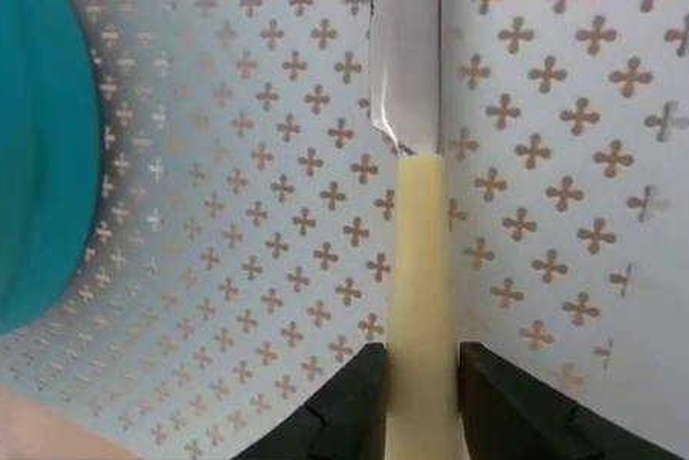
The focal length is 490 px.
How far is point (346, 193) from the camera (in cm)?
12.6
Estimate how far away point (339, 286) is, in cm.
13.0
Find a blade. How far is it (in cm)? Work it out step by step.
Pixel: (405, 22)
Opposite edges: (370, 76), (439, 77)
Size in pixels = √((439 - 370)² + (77 - 76)²) = 69 px
Real size ≈ 1.5 cm
Depth = focal length × real size / size in pixels = 490 × 1.5 / 69 = 10.7 cm
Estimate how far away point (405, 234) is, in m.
0.102
